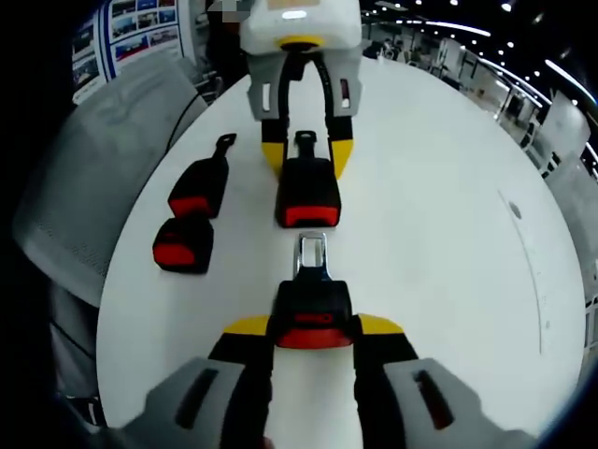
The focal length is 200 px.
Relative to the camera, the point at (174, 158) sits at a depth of 23.9 cm.
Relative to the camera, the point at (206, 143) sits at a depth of 25.4 cm.
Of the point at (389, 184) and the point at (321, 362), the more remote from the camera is the point at (389, 184).
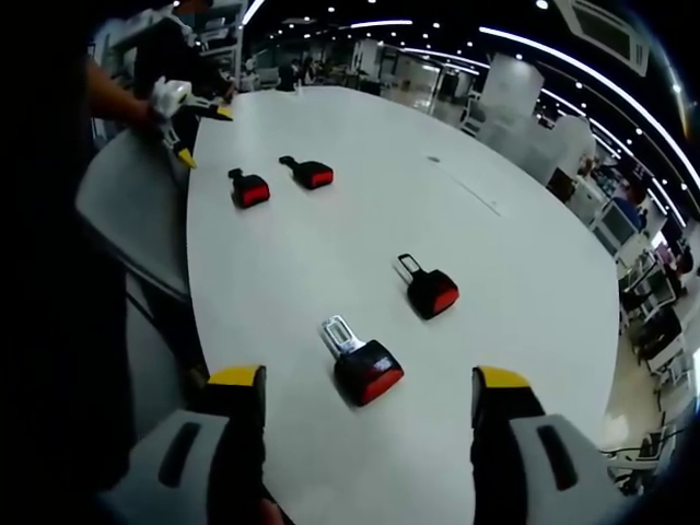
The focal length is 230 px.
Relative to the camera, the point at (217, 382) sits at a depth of 6.8 cm.
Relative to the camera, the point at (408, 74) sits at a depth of 376.8 cm.
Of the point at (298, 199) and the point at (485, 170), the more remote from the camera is the point at (485, 170).
